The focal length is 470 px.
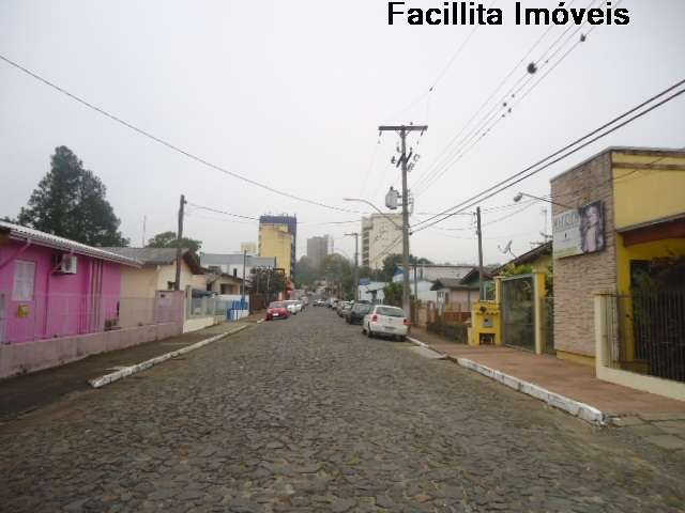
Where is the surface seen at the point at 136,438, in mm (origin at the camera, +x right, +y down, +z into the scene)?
(-2490, 2205, 5723)

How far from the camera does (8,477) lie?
15.0 ft

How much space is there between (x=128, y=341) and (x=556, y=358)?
47.1ft

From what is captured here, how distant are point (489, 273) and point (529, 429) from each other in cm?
2685

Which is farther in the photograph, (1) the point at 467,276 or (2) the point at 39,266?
(1) the point at 467,276

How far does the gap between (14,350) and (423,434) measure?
927 centimetres

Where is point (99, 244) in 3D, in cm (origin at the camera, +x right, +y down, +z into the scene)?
(-2709, -137, 5269)

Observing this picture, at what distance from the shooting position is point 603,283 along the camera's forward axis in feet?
39.2

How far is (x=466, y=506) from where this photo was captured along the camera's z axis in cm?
391

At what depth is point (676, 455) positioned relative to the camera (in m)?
5.74

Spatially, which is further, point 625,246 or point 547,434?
point 625,246

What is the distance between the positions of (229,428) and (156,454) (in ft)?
3.79

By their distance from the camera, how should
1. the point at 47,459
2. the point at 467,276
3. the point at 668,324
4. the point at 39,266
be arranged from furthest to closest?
the point at 467,276, the point at 39,266, the point at 668,324, the point at 47,459

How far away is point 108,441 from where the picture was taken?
18.5ft

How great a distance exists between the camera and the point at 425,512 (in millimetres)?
3771

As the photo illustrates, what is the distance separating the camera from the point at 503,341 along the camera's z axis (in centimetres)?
1870

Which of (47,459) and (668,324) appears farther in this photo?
(668,324)

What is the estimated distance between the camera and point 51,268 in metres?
14.1

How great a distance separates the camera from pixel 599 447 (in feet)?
19.6

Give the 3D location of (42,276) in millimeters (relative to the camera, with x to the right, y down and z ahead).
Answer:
(-8667, 572, 13672)

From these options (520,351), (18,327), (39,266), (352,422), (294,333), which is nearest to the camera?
(352,422)

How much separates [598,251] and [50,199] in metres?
55.3

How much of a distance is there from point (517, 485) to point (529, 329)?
12951 mm
